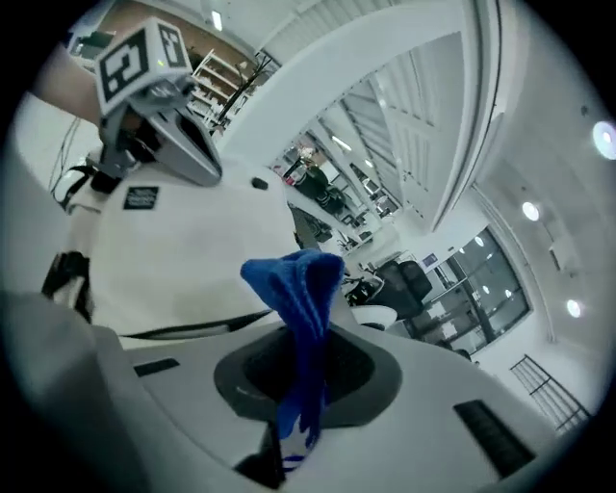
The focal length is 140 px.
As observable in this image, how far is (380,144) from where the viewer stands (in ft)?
3.579

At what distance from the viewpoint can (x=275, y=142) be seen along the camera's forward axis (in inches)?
21.27

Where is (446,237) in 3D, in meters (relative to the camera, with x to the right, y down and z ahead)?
(4.365, -0.335, 3.745)

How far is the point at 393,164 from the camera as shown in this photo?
3.881 ft

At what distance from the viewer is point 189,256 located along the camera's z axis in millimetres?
119

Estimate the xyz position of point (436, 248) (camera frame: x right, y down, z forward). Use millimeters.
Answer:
(4033, 43, 3880)

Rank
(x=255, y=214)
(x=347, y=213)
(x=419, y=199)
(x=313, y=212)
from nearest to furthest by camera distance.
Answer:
1. (x=255, y=214)
2. (x=313, y=212)
3. (x=347, y=213)
4. (x=419, y=199)

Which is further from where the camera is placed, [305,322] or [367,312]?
[367,312]

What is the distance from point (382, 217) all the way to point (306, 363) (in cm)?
215.3

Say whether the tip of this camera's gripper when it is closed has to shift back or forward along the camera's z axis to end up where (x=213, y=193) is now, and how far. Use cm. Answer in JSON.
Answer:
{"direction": "forward", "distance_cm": 5.1}

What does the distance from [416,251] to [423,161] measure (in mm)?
3113

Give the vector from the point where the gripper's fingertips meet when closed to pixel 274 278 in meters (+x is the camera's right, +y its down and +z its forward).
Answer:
(-0.015, -0.035, -0.023)

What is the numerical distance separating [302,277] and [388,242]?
5298 mm

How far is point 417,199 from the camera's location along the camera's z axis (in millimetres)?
3634

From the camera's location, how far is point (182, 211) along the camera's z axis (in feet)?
0.408

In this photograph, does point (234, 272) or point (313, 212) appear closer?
point (234, 272)

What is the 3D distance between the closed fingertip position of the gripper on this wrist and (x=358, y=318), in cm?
80.9

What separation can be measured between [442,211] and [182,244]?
13.642 feet

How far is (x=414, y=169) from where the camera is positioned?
2641 millimetres

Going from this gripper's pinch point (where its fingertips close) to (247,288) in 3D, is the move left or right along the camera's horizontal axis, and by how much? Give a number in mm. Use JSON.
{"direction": "left", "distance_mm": 66}

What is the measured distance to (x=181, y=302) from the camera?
100mm

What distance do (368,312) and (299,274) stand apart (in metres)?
0.818

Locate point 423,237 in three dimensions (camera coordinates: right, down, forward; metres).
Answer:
(3.757, -0.346, 4.187)

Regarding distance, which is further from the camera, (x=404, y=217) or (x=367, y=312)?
(x=404, y=217)

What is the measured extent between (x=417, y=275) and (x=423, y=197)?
11.108 feet

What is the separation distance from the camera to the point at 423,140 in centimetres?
167.7

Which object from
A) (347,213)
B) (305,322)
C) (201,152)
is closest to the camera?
(305,322)
